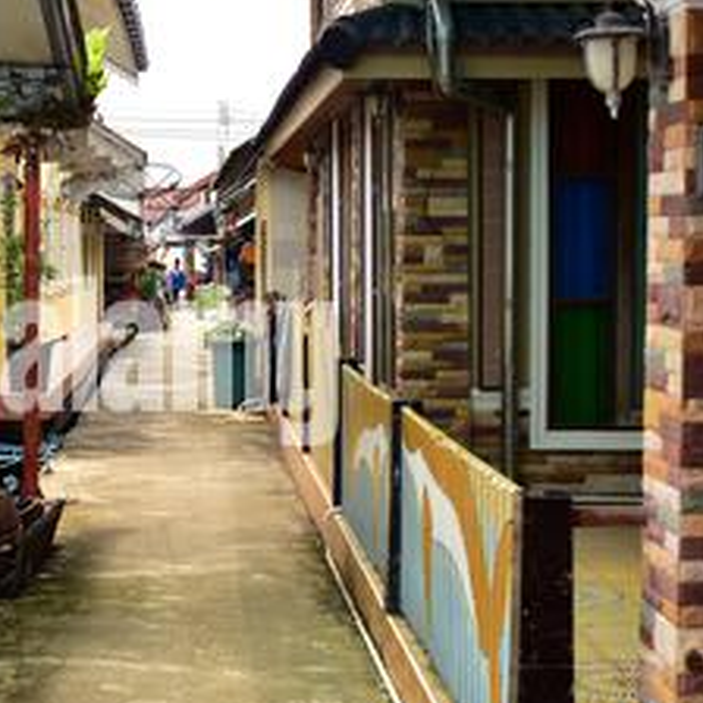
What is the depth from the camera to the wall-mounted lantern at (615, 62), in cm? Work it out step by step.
Opposite edges: (611, 7), (612, 118)
Actual span across the view: about 35.4 cm
Span in the image = sqrt((612 - 611)^2 + (118 - 7)^2) = 111 px
Focal length: about 1730 px
Depth = focal length * actual span / span in the image = 1730 * 35.4 / 111 = 551.7 cm
